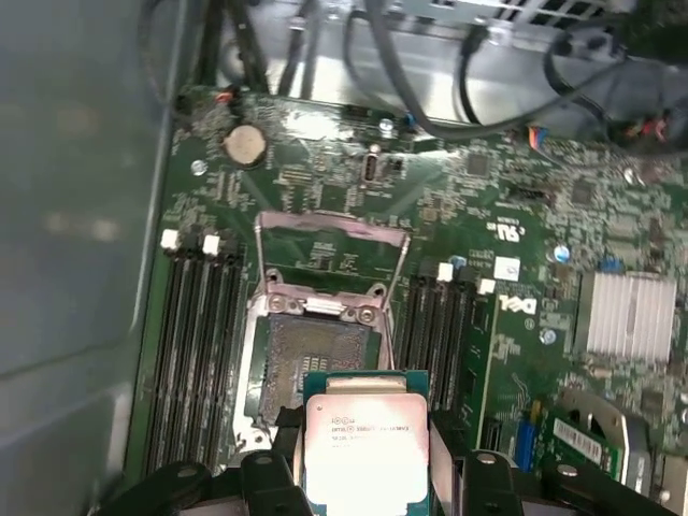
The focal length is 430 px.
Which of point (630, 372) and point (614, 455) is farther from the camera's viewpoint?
point (630, 372)

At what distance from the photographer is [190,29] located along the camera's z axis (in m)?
0.230

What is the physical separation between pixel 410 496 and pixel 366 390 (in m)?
0.038

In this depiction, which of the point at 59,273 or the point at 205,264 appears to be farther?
the point at 205,264

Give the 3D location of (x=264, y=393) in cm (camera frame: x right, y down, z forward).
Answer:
(-4.1, 6.7, 21.9)

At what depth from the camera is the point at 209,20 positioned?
9.50 inches

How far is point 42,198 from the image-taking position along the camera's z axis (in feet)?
0.450

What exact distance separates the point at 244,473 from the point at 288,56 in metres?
0.221

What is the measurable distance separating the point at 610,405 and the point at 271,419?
0.154 m

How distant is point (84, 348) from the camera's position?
0.174 metres

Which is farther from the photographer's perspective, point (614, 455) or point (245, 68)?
point (245, 68)

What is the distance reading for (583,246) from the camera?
8.99 inches

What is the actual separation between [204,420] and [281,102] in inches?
6.81

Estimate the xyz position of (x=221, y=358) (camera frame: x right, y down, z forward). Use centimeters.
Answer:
(-6.4, 5.0, 22.2)

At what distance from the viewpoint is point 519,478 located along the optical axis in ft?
0.339

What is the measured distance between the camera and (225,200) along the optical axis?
0.738 ft

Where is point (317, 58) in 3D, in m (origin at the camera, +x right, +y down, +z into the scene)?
(-0.015, -0.117, 0.242)

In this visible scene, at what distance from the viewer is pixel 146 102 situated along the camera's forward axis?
0.646 feet

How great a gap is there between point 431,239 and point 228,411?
0.460ft

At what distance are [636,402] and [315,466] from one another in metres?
0.188

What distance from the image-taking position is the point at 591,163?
0.230 m
